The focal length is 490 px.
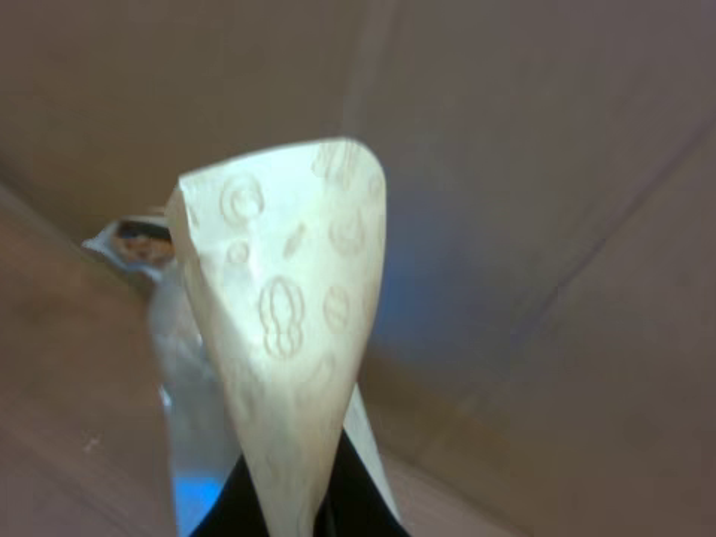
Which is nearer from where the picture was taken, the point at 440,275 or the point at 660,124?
the point at 660,124

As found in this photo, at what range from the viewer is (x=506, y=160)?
226mm

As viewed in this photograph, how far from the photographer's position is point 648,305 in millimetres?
242

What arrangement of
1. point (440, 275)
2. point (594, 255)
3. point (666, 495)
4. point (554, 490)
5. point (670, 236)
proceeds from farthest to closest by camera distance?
point (554, 490) > point (666, 495) > point (440, 275) > point (594, 255) > point (670, 236)

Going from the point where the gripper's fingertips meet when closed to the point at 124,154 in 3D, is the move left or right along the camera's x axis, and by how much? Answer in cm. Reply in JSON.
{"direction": "left", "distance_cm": 17.8}

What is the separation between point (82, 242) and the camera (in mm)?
514

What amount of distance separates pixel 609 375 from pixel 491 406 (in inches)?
3.53

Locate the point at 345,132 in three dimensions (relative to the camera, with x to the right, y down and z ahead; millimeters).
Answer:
(-7, -73, 257)

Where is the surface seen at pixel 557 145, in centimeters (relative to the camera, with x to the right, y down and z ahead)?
(8.3, -5.2, 21.1)

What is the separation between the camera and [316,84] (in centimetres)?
24.6

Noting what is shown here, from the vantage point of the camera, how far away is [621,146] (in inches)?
7.89

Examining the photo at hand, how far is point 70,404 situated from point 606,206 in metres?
0.429

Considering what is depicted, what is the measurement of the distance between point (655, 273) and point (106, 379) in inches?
16.73

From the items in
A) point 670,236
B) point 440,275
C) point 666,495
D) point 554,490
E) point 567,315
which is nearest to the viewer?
point 670,236

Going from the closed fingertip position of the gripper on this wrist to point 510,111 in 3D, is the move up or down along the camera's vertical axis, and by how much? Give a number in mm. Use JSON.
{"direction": "up", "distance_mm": 101}

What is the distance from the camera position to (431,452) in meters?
0.429

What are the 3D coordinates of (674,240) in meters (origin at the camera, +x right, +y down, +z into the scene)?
(0.133, -0.012, 0.216)

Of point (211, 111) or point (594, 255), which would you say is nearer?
point (594, 255)

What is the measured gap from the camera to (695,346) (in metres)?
0.245

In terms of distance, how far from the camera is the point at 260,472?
0.069 metres

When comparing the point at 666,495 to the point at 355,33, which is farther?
the point at 666,495

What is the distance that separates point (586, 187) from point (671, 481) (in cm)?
21.1

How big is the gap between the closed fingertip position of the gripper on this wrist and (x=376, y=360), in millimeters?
288

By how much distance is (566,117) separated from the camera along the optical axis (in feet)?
0.664

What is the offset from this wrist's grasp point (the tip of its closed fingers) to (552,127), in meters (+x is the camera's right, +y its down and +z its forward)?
(0.089, -0.093, 0.113)

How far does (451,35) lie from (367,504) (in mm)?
191

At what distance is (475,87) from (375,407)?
0.295 metres
